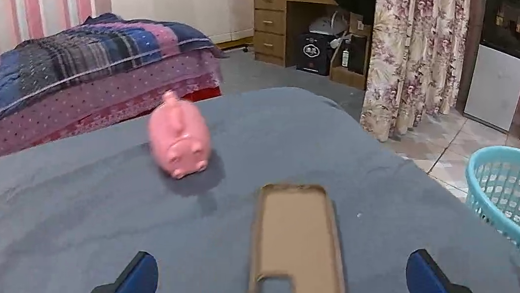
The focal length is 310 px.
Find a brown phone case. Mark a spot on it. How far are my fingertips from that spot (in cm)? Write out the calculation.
Where the fingertips would meet: pixel (279, 249), depth ≈ 13.1 cm
Brown phone case: pixel (295, 230), depth ≈ 28.6 cm
Ahead = object depth − fingertip depth = 28.6 − 13.1 = 15.5 cm
Right of the fingertips ≈ 1.5 cm
Down from the fingertips ≈ 2.3 cm
Straight-line distance = √(ahead² + right² + down²) = √(15.5² + 1.5² + 2.3²) = 15.7 cm
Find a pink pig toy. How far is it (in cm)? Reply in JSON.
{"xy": [180, 141], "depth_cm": 32.5}
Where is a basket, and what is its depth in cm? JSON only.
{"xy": [508, 181], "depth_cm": 43.2}
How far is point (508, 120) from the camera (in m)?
1.531
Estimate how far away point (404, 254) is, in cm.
26.2
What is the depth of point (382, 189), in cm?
33.8
